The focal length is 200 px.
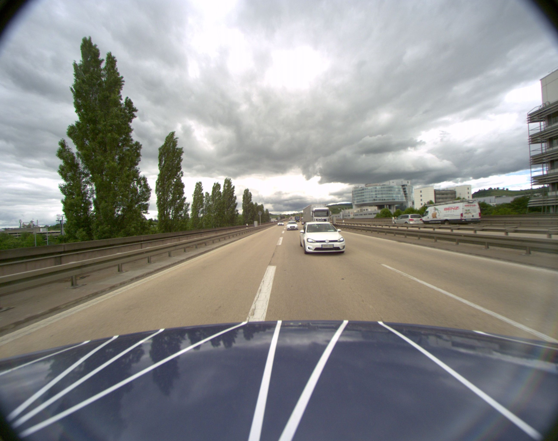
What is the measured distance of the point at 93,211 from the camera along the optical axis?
20.4 meters

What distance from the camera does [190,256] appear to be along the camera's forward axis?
9.68 metres

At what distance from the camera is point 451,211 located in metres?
22.4

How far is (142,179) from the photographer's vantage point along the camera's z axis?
70.4 ft

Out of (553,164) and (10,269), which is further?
(553,164)

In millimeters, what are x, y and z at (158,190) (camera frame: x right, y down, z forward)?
(-17294, -4507, 27847)

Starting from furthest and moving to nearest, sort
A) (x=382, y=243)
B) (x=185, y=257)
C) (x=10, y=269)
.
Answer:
(x=382, y=243) → (x=185, y=257) → (x=10, y=269)

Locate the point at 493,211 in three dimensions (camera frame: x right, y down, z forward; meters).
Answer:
(21.04, -1.04, 19.28)

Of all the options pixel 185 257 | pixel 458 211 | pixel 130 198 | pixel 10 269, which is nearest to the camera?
pixel 10 269

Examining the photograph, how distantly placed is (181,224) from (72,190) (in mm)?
12308

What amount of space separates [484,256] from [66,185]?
28.0 metres

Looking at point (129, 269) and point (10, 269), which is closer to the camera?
point (10, 269)

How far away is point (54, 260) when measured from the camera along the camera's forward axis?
5280 millimetres

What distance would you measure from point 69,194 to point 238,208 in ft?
142

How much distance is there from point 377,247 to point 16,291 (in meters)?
12.5

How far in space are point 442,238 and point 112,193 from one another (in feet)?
79.7

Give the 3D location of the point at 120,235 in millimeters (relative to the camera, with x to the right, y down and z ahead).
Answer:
(-14173, 1139, 17355)

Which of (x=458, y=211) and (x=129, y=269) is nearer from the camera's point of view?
(x=129, y=269)

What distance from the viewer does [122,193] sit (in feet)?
57.8

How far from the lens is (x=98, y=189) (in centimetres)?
1730

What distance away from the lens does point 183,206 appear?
2915cm

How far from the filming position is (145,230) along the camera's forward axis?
1971cm

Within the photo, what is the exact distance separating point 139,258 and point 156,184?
84.6 feet
